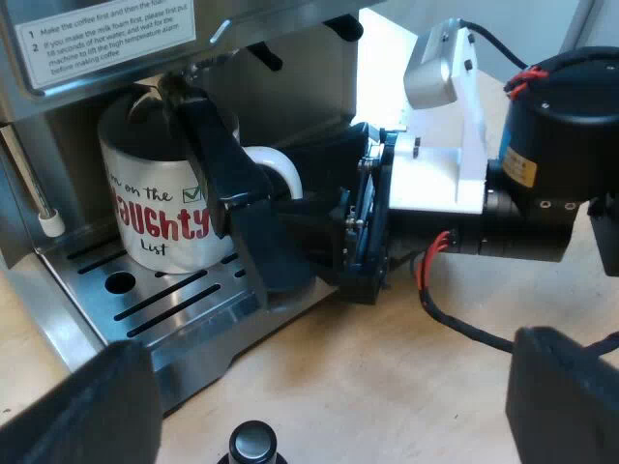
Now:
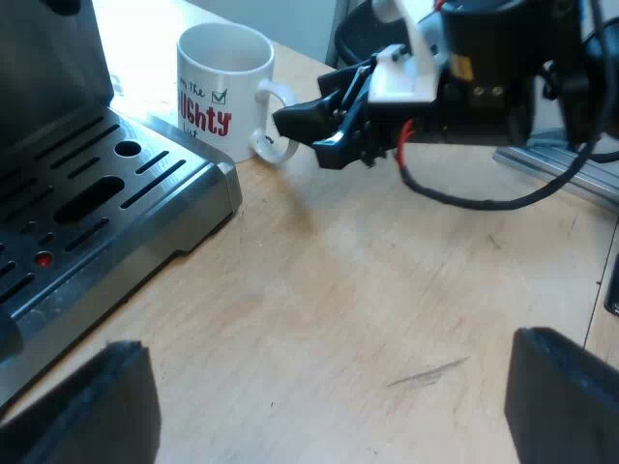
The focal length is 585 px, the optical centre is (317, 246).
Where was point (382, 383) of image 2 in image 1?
hidden
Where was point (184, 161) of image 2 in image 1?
hidden
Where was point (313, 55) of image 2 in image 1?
hidden
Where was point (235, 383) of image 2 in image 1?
[424, 388]
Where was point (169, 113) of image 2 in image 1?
hidden
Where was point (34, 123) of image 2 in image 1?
[291, 129]
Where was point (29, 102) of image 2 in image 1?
[292, 112]
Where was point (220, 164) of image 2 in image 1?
hidden
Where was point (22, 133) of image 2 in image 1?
[281, 137]
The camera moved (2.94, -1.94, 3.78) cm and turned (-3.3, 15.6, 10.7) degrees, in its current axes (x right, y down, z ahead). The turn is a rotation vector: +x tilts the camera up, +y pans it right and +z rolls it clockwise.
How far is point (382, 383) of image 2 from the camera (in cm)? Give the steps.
Same point in image 1: hidden, so can't triangulate
Depth ≈ 40.3 cm
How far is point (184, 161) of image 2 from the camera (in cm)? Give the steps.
Same point in image 1: hidden, so can't triangulate
Depth ≈ 43.8 cm
